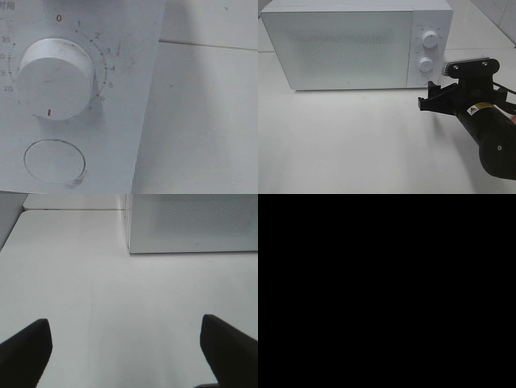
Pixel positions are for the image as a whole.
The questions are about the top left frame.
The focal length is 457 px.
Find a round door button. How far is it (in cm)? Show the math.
Position in the image: (54, 163)
Opposite edges: (25, 162), (84, 162)
Size in the image = 84 - 25 = 59 px
Actual size: about 3.5 cm
Distance from the camera = focal length * actual size / size in the image = 457 * 3.5 / 59 = 27.1 cm
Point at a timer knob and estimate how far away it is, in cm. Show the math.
Position in the image: (56, 79)
Opposite edges: (55, 39), (55, 120)
Size in the image = 120 - 39 = 81 px
Actual size: about 4.0 cm
Distance from the camera = focal length * actual size / size in the image = 457 * 4.0 / 81 = 22.6 cm
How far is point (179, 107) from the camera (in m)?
0.40
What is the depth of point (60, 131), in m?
0.25
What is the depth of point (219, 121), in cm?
38.8
